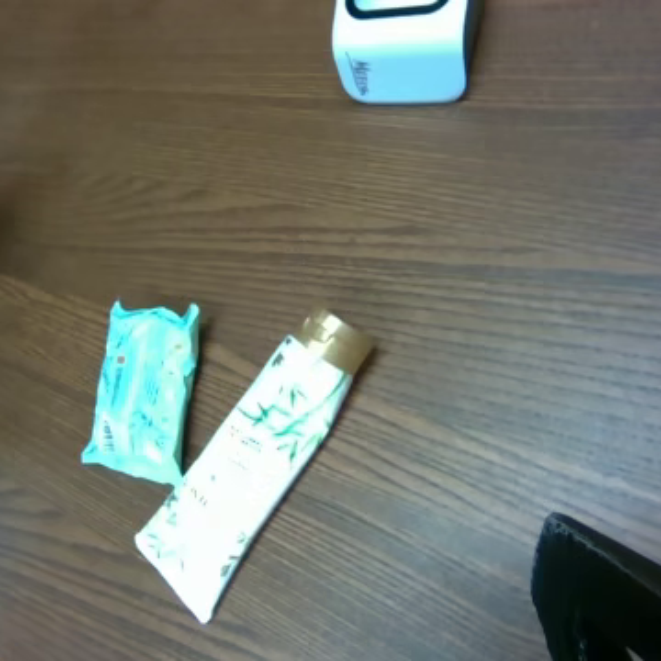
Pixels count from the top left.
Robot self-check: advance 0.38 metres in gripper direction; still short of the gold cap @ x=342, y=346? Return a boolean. False
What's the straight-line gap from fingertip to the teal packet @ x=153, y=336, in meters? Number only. 0.350
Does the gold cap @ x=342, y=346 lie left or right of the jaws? right
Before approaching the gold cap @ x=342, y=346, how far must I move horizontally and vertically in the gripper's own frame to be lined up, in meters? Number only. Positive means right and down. [0.058, 0.091]
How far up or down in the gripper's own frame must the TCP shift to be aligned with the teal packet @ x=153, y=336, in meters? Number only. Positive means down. 0.116
